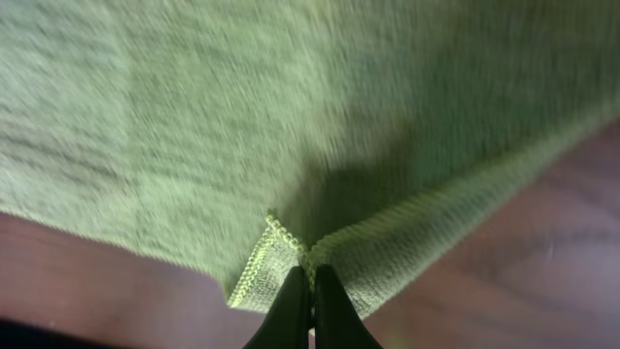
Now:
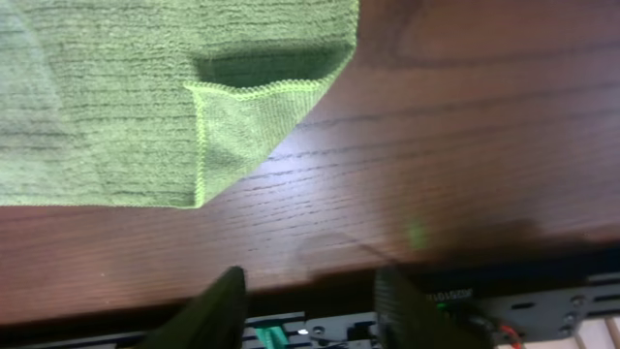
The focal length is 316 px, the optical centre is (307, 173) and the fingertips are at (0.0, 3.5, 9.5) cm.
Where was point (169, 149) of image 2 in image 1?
[235, 225]
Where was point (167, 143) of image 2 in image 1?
[235, 219]
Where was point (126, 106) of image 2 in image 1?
[205, 171]
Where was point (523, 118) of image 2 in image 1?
out of view
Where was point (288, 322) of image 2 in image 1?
out of view
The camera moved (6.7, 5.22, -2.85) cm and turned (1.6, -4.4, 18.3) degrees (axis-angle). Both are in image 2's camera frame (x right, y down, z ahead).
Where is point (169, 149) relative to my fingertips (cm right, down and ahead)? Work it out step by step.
In image 1: (235, 225)
Lens distortion: small
Without the rotation = (235, 225) rotated by (-1.6, 4.4, -18.3) degrees = (280, 249)
Parallax in x = 280 − 169 = 111 px
Pixels from centre = 280 − 307 = -27 px
Depth = (focal length × move right − pixels from centre × move ahead) ÷ parallax = (316 × 6.7 − (-27) × (-2.85)) ÷ 111 = (2117.2 − 76.95) ÷ 111 = 2040.25 ÷ 111 = 18.4 cm
Right of the camera = (x − centre x) × depth ÷ focal length = (169 − 307) × 18.4 ÷ 316 = -8.0 cm
Down from the camera = (y − centre y) × depth ÷ focal length = (149 − 173) × 18.4 ÷ 316 = -1.4 cm
From the fingertips = (right, down, depth) − fingertips = (-8.0, -1.4, 18.4) − (0.0, 3.5, 9.5) = (-8.0, -4.9, 8.9) cm
Would the fingertips close on that exact spot? no
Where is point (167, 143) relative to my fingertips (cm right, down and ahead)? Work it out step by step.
In image 1: (235, 219)
Lens distortion: small
Without the rotation = (235, 219) rotated by (-1.6, 4.4, -18.3) degrees = (279, 244)
Parallax in x = 279 − 167 = 112 px
Pixels from centre = 279 − 307 = -28 px
Depth = (focal length × move right − pixels from centre × move ahead) ÷ parallax = (316 × 6.7 − (-28) × (-2.85)) ÷ 112 = (2117.2 − 79.8) ÷ 112 = 2037.4 ÷ 112 = 18.2 cm
Right of the camera = (x − centre x) × depth ÷ focal length = (167 − 307) × 18.2 ÷ 316 = -8.1 cm
Down from the camera = (y − centre y) × depth ÷ focal length = (143 − 173) × 18.2 ÷ 316 = -1.7 cm
From the fingertips = (right, down, depth) − fingertips = (-8.1, -1.7, 18.2) − (0.0, 3.5, 9.5) = (-8.1, -5.2, 8.7) cm
Would the fingertips close on that exact spot? no
